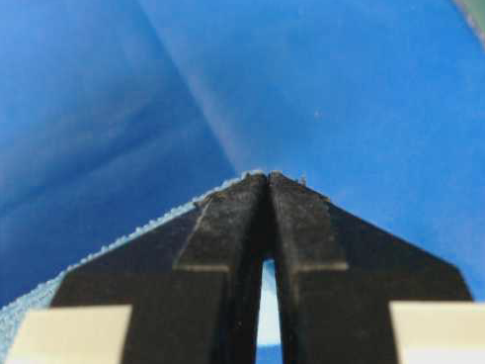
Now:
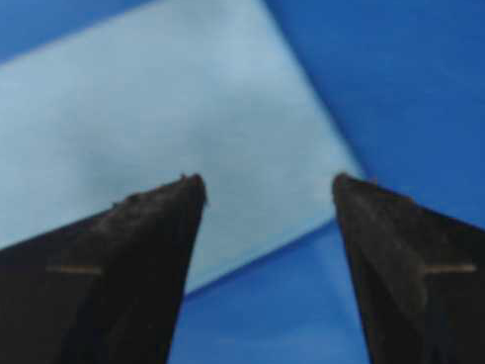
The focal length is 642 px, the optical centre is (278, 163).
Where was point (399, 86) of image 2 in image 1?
[273, 6]
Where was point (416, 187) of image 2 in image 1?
[290, 103]
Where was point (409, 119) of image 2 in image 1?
[283, 38]
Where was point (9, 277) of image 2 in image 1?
on the gripper
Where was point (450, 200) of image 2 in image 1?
[322, 113]
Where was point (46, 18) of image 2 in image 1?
out of view
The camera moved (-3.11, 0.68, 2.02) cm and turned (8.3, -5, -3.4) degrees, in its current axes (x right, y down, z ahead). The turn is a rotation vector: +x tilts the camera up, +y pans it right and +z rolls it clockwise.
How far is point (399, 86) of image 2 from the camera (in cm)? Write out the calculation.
Same point in image 1: (273, 6)
Lens distortion: small
Without the rotation = (273, 6) rotated by (-8.3, 5, 3.4) degrees = (335, 103)
Parallax in x = 335 − 399 = -64 px
Pixels from centre = 335 − 278 = 57 px
Depth = (focal length × move right − pixels from centre × move ahead) ÷ parallax = (642 × (-3.11) − 57 × 2.02) ÷ (-64) = (-1996.62 − 115.14) ÷ (-64) = -2111.76 ÷ (-64) = 33.0 cm
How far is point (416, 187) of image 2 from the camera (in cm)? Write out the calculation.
Same point in image 1: (290, 103)
Lens distortion: small
Without the rotation = (290, 103) rotated by (-8.3, 5, 3.4) degrees = (347, 199)
Parallax in x = 347 − 416 = -69 px
Pixels from centre = 347 − 278 = 69 px
Depth = (focal length × move right − pixels from centre × move ahead) ÷ parallax = (642 × (-3.11) − 69 × 2.02) ÷ (-69) = (-1996.62 − 139.38) ÷ (-69) = -2136 ÷ (-69) = 31.0 cm
